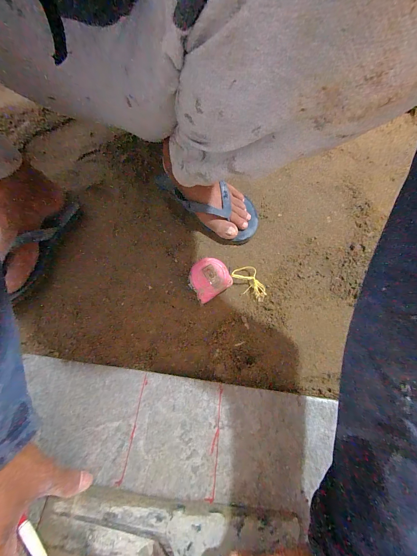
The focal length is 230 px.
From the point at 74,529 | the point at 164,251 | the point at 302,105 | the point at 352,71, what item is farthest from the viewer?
the point at 164,251

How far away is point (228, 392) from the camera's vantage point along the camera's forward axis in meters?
0.333

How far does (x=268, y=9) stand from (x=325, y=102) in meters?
0.046

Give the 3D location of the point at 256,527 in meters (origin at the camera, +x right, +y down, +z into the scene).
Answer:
(0.056, 0.291, 0.273)

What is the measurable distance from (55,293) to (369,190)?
648mm

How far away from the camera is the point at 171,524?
27.2 centimetres

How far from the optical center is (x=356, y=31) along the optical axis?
0.087 meters

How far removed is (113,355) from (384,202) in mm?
593

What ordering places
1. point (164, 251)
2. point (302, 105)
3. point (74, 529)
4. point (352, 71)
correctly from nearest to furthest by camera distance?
point (352, 71) < point (302, 105) < point (74, 529) < point (164, 251)

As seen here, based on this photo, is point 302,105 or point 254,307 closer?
point 302,105

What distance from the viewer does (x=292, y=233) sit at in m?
0.458

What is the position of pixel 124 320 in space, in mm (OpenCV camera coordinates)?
(-140, 70, 387)

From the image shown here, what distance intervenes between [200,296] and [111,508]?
0.930ft

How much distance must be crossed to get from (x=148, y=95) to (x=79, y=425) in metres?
0.420

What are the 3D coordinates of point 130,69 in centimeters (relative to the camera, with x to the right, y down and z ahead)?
(-8.6, -23.0, 25.8)

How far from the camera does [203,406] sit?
326 mm

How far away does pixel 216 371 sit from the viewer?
354 millimetres

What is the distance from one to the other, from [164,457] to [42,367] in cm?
21.9

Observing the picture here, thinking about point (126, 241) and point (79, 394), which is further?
point (126, 241)

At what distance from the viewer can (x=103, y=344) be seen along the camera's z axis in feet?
1.204

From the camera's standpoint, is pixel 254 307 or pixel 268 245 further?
pixel 268 245

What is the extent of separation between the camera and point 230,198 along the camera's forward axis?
0.439 m

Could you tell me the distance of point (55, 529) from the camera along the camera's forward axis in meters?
0.269
